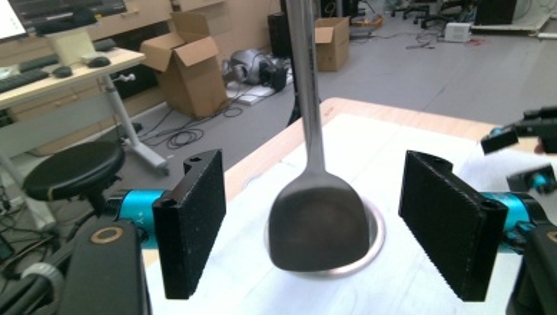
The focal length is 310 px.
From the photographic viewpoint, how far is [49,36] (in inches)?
51.45

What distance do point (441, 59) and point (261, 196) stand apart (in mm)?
2751

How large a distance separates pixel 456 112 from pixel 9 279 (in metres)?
2.363

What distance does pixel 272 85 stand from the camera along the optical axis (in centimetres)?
241.7

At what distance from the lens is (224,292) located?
0.337 metres

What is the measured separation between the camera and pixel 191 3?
254.2 centimetres

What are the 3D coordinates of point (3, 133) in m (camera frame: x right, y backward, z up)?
(-1.294, -1.473, 0.112)

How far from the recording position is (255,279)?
34.4 cm

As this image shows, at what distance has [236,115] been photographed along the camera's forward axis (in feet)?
7.260

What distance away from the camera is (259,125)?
2040 millimetres

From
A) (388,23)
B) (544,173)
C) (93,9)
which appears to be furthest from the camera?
(388,23)

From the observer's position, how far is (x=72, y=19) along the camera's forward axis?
1.359 meters

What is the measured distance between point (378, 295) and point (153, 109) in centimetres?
254.5

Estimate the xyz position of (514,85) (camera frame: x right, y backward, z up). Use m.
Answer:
(1.604, -2.065, 0.492)

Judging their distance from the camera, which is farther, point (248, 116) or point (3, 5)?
point (248, 116)

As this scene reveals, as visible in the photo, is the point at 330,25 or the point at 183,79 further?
the point at 330,25

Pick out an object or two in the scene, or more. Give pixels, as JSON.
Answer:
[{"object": "spatula", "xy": [321, 225]}]

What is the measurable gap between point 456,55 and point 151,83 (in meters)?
2.596
